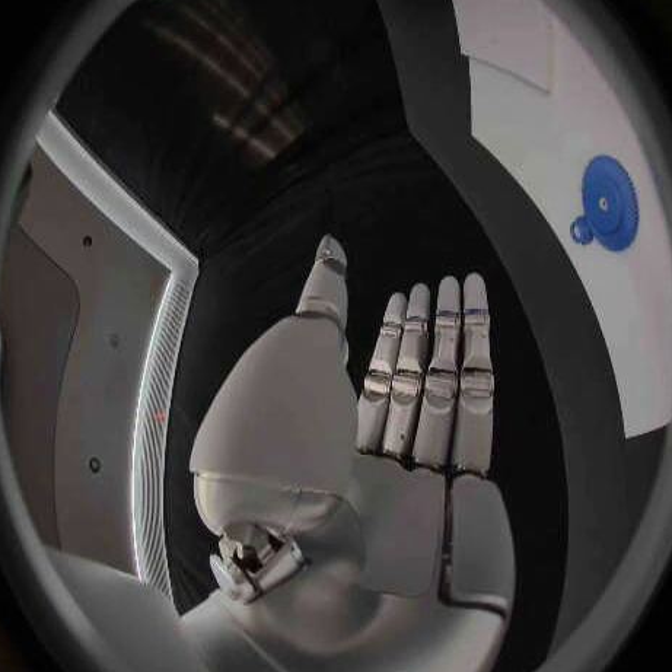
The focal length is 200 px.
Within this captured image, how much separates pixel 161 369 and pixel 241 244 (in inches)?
36.26

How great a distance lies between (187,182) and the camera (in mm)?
933

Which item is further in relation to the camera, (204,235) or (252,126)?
(204,235)

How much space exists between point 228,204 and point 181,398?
1.085 meters

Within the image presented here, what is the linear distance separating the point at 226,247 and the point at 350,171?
950 mm

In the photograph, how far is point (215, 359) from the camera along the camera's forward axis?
0.993 m

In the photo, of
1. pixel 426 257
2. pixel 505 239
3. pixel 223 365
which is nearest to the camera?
pixel 505 239

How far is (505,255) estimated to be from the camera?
0.258 m

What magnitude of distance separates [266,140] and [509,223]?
1165 millimetres

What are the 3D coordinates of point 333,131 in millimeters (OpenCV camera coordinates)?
(-20, -892, 872)

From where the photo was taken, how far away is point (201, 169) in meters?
0.900

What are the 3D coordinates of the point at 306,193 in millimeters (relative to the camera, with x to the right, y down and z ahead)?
(-169, -657, 1029)

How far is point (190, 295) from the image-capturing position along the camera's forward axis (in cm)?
132.7

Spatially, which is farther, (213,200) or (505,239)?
(213,200)

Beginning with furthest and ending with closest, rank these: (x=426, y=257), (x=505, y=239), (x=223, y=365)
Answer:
(x=223, y=365), (x=426, y=257), (x=505, y=239)

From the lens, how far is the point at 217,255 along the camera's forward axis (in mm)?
1299

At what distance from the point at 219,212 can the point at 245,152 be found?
0.423 m

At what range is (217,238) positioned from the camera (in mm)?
1317

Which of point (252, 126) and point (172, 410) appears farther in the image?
point (172, 410)

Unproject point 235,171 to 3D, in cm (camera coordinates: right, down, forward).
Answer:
(-60.7, -79.5, 95.9)

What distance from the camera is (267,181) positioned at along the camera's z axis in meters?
1.060

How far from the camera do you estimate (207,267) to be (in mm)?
1330

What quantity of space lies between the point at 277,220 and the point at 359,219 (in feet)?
1.717
